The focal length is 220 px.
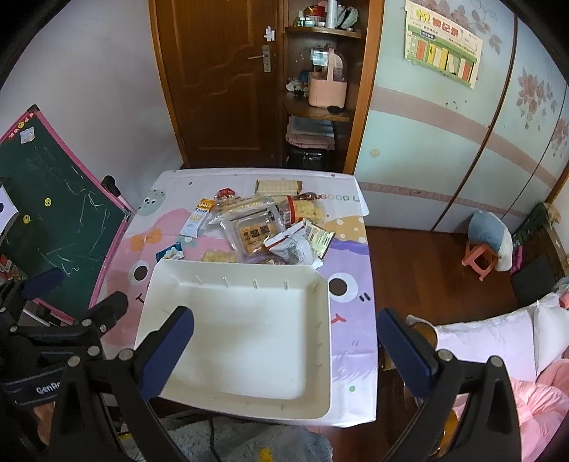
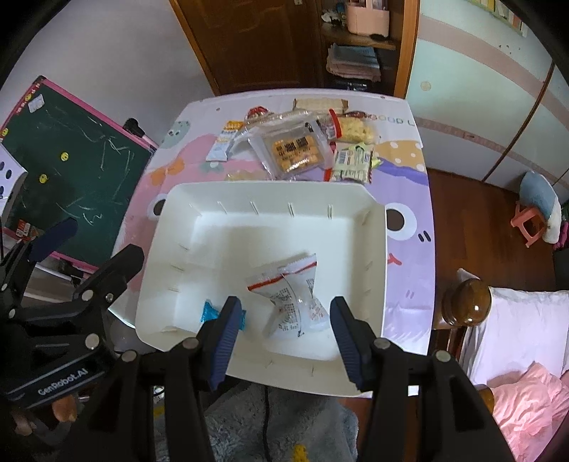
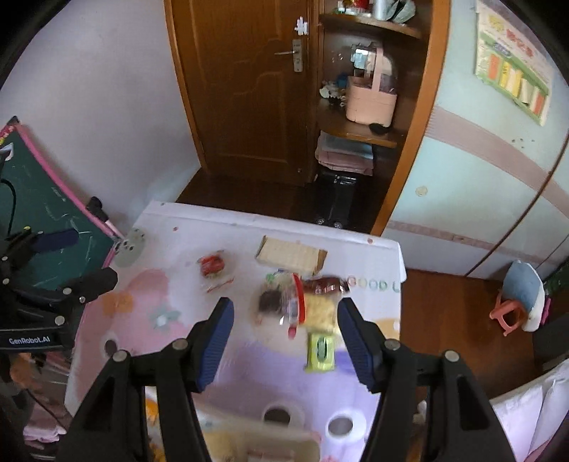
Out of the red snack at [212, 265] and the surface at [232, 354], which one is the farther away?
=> the red snack at [212, 265]
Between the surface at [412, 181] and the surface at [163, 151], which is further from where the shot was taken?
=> the surface at [163, 151]
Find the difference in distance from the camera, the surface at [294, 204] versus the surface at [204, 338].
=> 133.7 centimetres
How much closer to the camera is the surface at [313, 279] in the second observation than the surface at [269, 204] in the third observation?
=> 114.1 centimetres
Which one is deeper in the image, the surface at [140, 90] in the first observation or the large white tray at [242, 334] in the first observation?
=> the surface at [140, 90] in the first observation
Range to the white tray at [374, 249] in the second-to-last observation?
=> 26.4 centimetres
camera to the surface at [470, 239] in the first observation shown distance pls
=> 110.1 centimetres
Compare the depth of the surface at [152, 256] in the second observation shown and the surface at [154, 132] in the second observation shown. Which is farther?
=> the surface at [154, 132] in the second observation shown
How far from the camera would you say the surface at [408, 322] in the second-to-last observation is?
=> 26.3 centimetres
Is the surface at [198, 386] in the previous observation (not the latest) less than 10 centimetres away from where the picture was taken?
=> yes
